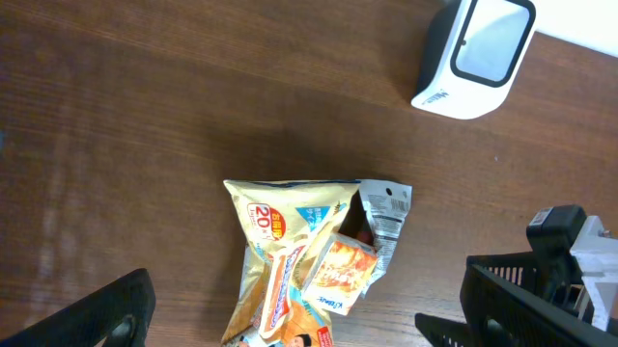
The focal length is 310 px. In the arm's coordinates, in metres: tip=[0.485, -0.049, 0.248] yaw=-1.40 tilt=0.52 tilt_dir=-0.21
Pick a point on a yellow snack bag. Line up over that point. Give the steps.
Yellow snack bag: at (291, 212)
Where the gripper would land: (265, 217)
Error right in the image ≈ 0.023 m
Error up in the image ≈ 0.003 m
Image right, in the arm's axes = (cos(yaw), sin(yaw)) = (cos(-1.40), sin(-1.40)) = (0.170, -0.985)
Image up, in the arm's axes = (-sin(yaw), cos(yaw)) = (0.985, 0.170)
Move = error right × image right + error up × image up = 0.023 × (0.170, -0.985) + 0.003 × (0.985, 0.170) = (0.007, -0.022) m
New position = tip + move = (0.485, -0.049) + (0.007, -0.022) = (0.492, -0.071) m
Length of the move = √(0.007² + (-0.022)²) = 0.023 m
Lined up before moving (within 0.02 m)? 0.023 ≥ 0.02, so no
